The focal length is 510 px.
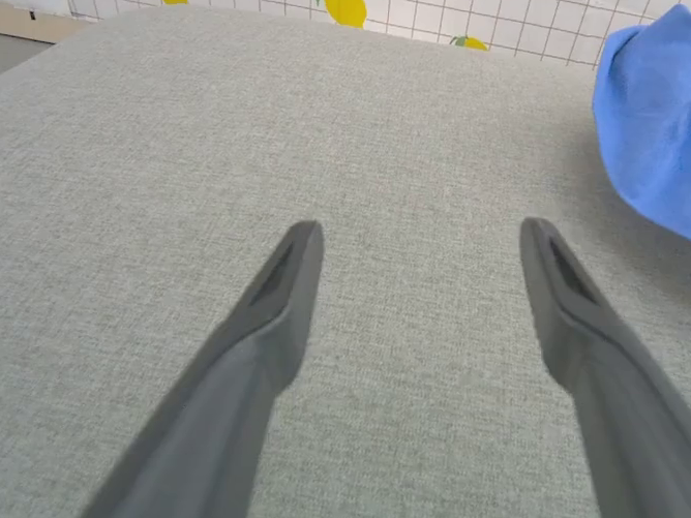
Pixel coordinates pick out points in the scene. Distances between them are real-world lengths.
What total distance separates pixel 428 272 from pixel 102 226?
0.144m

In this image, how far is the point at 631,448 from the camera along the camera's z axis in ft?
0.198

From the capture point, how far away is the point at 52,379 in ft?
0.621

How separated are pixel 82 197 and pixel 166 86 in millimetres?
111

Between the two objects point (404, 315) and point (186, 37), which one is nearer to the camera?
point (404, 315)

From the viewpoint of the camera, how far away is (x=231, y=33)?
394 mm

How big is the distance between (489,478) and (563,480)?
2.5 centimetres

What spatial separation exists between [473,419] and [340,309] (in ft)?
0.210

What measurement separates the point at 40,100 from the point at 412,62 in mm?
245

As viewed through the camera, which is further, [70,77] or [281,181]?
[70,77]

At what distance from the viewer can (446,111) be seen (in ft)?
1.021

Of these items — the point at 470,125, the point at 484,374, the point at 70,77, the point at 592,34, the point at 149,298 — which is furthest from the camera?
the point at 592,34

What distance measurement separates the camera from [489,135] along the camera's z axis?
0.953ft

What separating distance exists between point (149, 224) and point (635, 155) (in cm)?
21.8

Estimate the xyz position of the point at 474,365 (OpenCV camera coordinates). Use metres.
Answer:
(0.049, 0.039, 0.190)

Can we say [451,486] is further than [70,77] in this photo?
No

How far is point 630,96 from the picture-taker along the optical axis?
0.220m

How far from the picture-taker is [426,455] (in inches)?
6.75

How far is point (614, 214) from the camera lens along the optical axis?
0.244 m

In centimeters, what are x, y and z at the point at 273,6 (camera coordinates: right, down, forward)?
(-13.1, -46.3, 90.3)

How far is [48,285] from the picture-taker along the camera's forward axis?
21.5 centimetres

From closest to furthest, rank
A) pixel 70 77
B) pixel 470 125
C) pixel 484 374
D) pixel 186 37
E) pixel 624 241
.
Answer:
pixel 484 374
pixel 624 241
pixel 470 125
pixel 70 77
pixel 186 37

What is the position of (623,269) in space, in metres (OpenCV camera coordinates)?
(0.127, 0.005, 0.219)
